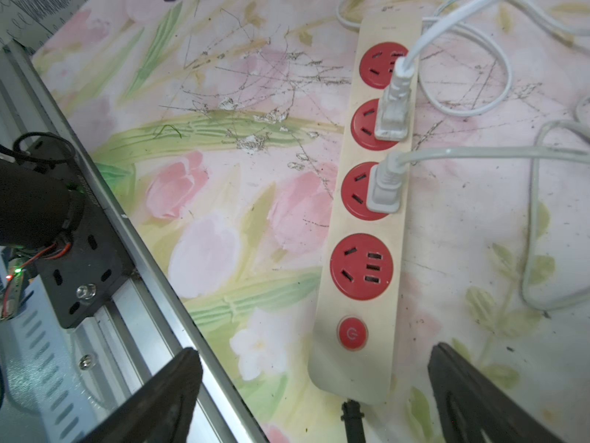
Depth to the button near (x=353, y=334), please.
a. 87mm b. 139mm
b
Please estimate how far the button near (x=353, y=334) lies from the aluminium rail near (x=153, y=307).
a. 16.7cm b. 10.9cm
a
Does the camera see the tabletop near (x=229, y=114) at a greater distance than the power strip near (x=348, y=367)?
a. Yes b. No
a
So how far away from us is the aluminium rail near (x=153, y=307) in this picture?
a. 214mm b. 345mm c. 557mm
a
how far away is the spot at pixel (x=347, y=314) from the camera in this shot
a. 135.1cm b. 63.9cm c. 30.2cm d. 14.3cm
d
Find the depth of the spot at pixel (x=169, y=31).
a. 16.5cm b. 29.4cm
b
